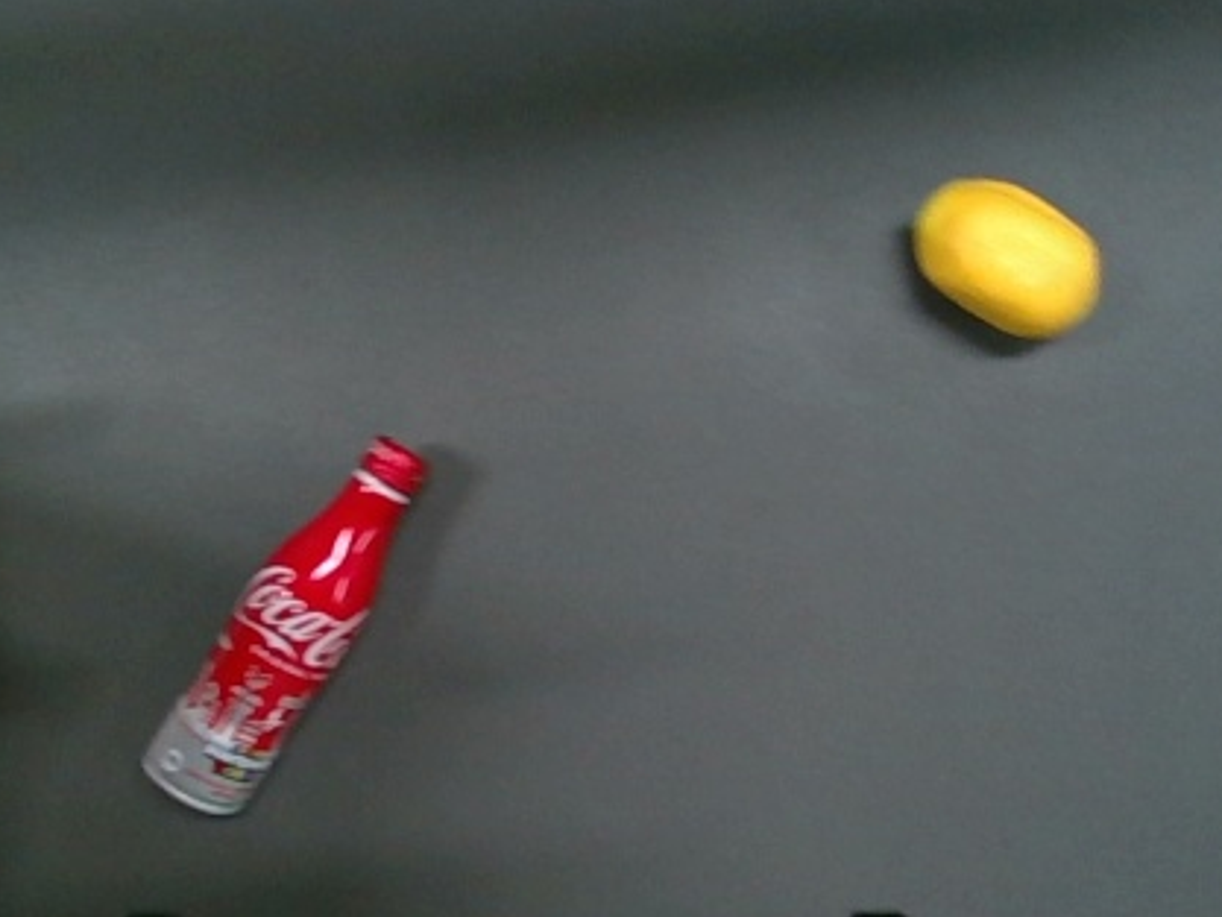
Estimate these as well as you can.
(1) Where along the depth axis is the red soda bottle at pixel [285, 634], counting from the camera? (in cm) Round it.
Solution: about 51 cm
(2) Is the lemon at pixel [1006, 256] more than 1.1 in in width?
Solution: yes
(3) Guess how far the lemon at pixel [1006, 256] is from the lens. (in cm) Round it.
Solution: about 48 cm
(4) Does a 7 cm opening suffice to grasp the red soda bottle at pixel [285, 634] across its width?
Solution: yes
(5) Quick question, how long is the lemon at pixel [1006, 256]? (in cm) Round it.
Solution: about 9 cm
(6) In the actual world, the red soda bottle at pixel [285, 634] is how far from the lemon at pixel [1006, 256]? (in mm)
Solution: about 354 mm
